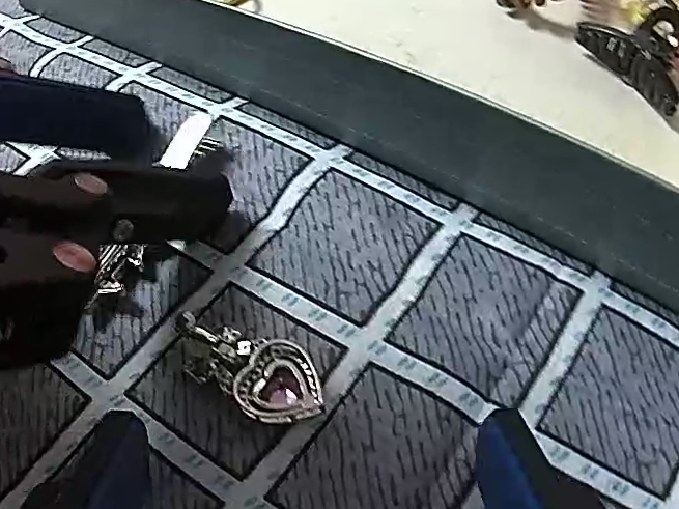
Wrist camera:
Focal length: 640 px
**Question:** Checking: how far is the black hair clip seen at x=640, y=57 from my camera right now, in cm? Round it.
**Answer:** I'd say 18 centimeters.

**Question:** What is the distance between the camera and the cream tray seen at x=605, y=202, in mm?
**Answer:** About 131 millimeters from the camera.

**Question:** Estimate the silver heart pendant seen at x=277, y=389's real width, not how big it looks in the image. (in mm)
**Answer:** Around 19 millimeters, I'd say.

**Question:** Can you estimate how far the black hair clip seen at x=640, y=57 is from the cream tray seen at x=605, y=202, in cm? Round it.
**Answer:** Around 8 centimeters.

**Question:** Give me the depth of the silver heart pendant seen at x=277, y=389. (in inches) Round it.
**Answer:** Close to 5 inches.

